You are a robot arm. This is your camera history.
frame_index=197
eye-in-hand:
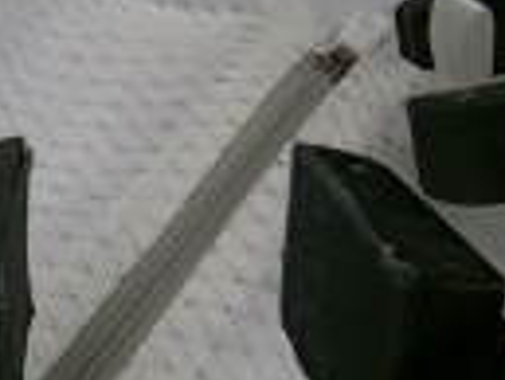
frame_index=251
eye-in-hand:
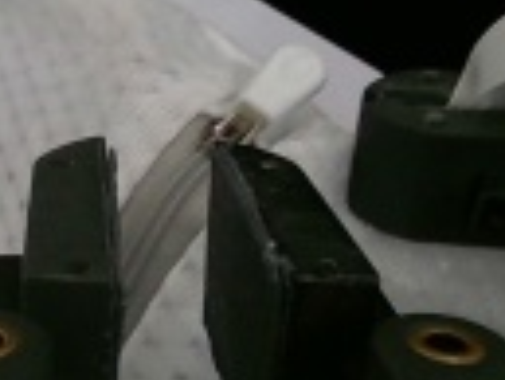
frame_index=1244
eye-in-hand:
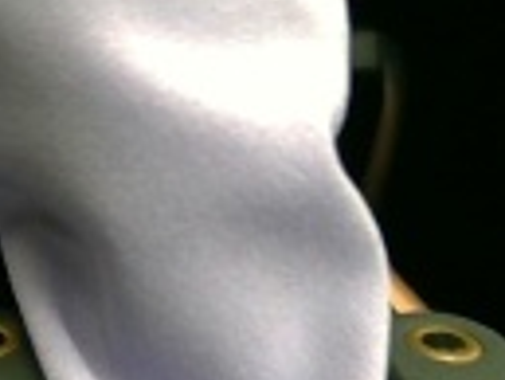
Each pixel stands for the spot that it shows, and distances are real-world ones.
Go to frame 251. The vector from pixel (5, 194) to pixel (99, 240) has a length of 10 centimeters.
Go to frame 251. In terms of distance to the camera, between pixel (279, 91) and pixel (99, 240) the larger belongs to pixel (279, 91).
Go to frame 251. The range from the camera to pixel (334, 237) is 9 centimeters.
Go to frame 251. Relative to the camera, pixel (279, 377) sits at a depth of 8 centimeters.
